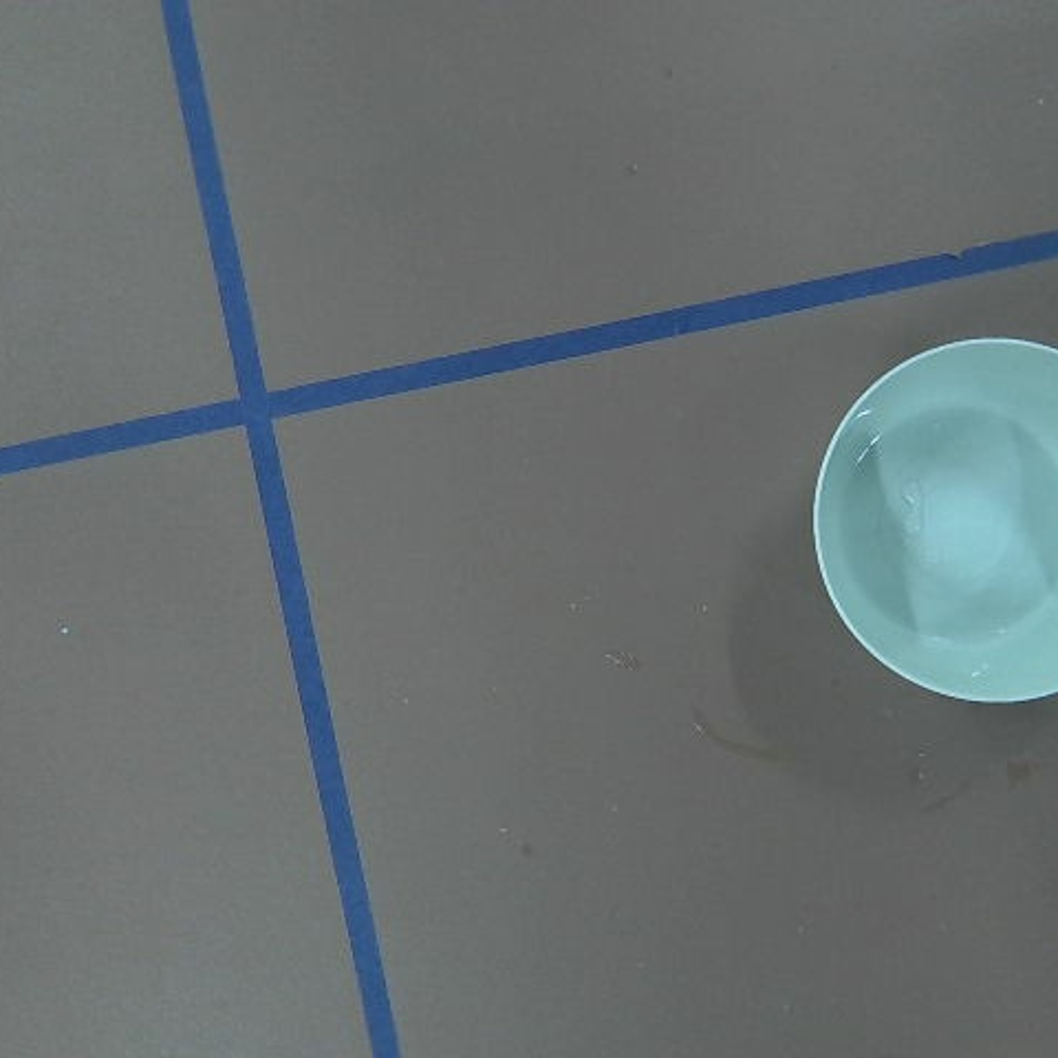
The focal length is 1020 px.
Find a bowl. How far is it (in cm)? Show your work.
Location: (995, 519)
Opposite edges: (995, 338), (995, 702)
Apparent span = 702 - 338 = 364 px
Actual span ≈ 12.4 cm
Distance = focal length * actual span / apparent span = 1020 * 12.4 / 364 = 34.7 cm
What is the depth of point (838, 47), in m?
0.385
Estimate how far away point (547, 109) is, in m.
0.384
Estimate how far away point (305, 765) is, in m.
0.385
